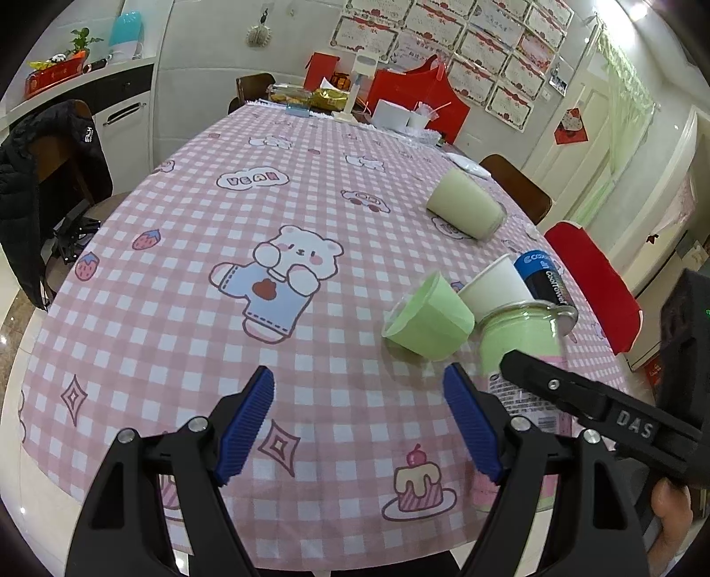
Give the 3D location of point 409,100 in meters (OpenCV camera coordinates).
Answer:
(0.210, -0.787, 0.877)

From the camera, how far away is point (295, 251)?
24.6 centimetres

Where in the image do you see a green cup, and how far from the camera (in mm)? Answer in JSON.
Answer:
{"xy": [425, 320], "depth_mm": 174}

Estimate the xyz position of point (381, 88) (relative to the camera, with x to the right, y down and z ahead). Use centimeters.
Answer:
(9.8, -83.4, 86.6)

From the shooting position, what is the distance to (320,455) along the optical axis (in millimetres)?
140

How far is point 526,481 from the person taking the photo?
0.159 feet

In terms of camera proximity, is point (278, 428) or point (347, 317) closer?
point (278, 428)

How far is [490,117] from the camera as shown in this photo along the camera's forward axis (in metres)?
1.083

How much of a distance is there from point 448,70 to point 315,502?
4.867ft

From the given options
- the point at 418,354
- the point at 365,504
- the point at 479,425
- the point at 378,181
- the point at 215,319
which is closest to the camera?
the point at 479,425

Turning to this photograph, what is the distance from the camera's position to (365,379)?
0.184 metres

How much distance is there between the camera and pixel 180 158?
29.4 centimetres

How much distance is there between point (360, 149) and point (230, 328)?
48.2 centimetres

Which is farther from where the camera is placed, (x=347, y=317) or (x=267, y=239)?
(x=267, y=239)

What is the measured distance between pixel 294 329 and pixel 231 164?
281 mm

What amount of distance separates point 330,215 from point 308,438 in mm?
237

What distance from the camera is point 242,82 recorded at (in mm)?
548

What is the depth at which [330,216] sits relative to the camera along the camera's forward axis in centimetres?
30.4
